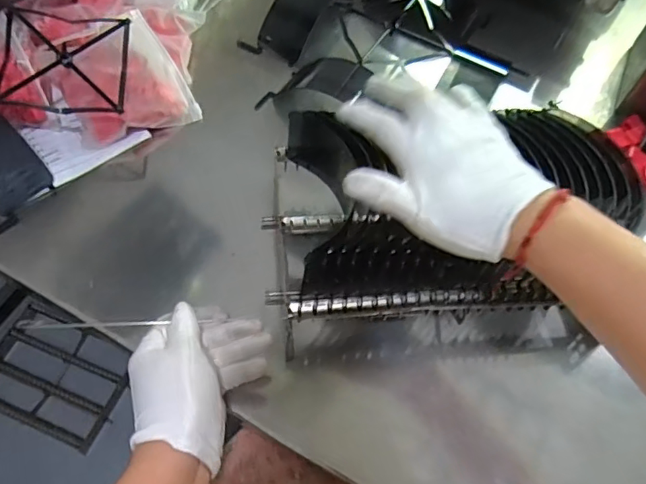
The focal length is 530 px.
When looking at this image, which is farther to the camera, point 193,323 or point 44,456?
point 44,456

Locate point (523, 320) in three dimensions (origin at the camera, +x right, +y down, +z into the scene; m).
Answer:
(0.213, 0.083, 0.567)

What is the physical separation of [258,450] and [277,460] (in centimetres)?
2.2

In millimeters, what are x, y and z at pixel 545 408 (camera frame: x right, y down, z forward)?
(422, 315, 1015)

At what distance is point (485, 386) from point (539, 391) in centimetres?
10.3

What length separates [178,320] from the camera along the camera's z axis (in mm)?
405

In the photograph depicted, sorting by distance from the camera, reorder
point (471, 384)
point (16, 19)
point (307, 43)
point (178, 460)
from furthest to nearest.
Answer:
1. point (471, 384)
2. point (307, 43)
3. point (16, 19)
4. point (178, 460)

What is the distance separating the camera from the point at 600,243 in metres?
0.30

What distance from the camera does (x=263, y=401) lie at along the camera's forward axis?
48.4 centimetres

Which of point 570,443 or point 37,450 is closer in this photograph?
point 570,443

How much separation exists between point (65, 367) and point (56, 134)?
0.87 metres

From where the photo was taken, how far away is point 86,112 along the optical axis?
1.825ft

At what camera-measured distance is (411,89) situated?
40.0cm

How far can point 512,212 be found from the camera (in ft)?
1.10

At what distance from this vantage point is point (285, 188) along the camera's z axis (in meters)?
0.60

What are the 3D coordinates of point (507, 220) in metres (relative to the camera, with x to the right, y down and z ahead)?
(0.117, -0.014, 0.337)

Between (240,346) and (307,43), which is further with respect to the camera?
(307,43)

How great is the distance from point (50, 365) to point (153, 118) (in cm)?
91.1

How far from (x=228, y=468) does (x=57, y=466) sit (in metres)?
0.90

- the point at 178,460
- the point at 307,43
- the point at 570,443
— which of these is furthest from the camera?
the point at 570,443

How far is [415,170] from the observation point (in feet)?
1.18

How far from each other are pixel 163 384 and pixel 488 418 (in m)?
0.88

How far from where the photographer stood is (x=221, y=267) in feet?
3.43
